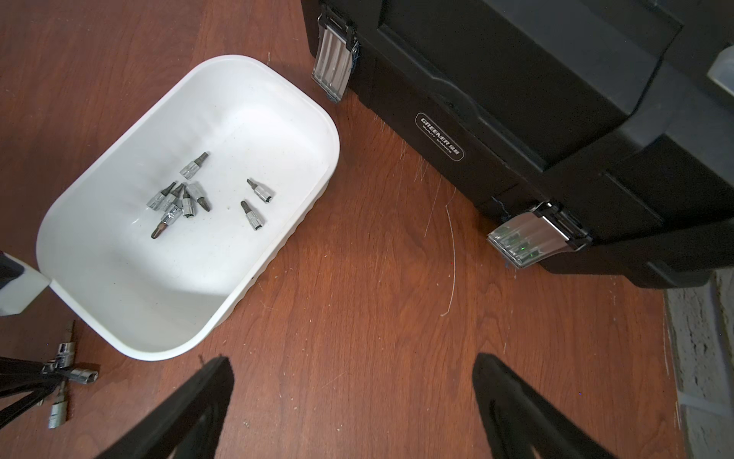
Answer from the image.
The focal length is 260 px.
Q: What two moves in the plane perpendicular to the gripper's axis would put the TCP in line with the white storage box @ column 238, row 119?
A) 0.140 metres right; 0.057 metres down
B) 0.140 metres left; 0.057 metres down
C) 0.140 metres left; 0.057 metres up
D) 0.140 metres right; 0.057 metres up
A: C) 0.140 metres left; 0.057 metres up
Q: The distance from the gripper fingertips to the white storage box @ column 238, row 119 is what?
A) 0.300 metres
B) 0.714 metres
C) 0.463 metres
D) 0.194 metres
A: A) 0.300 metres
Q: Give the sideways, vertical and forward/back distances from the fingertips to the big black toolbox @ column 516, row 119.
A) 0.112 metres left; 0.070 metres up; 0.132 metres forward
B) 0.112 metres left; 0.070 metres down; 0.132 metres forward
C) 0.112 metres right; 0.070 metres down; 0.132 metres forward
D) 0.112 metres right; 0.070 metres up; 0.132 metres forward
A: D) 0.112 metres right; 0.070 metres up; 0.132 metres forward
